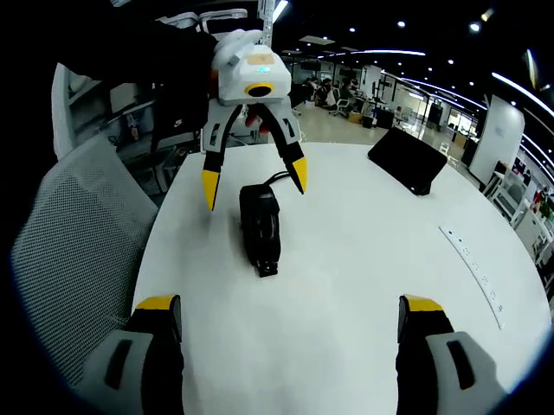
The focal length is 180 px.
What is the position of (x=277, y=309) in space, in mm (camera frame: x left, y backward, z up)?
(8, -191, -112)

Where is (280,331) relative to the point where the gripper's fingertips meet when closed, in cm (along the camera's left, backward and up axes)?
(0.8, -4.5, -6.9)

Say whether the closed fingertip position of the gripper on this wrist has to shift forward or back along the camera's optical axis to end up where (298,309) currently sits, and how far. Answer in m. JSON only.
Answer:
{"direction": "forward", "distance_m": 0.065}

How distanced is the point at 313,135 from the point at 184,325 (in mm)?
3347

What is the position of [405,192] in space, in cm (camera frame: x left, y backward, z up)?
(-31.0, -39.4, 5.1)

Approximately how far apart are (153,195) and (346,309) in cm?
154.4

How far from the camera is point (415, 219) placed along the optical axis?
0.318 metres

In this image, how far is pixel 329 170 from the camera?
17.51 inches

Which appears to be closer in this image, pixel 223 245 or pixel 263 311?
pixel 263 311

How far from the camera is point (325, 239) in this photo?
0.274m

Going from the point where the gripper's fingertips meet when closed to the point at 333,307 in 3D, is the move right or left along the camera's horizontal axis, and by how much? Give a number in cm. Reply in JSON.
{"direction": "right", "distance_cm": 5.5}

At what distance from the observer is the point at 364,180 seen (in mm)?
421

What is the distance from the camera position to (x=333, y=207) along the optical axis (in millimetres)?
334

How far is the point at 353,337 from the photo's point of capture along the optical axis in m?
0.161

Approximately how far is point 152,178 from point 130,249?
1.236 metres

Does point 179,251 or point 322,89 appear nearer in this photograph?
point 179,251

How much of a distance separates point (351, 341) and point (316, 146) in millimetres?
550

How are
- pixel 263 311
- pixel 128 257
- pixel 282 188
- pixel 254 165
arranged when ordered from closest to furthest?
pixel 263 311 → pixel 128 257 → pixel 282 188 → pixel 254 165

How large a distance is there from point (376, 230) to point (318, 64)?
21.481 ft

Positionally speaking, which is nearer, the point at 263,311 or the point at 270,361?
the point at 270,361

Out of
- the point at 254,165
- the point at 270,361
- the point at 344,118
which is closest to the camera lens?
the point at 270,361

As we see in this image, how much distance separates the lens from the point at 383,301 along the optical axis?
19.4cm

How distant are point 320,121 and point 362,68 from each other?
3195 millimetres

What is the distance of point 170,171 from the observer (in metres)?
1.219

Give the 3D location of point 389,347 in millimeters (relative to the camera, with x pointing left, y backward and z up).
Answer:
(-123, -144, -159)

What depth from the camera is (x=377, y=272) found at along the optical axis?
0.228 metres

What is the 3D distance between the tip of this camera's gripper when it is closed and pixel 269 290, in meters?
0.093
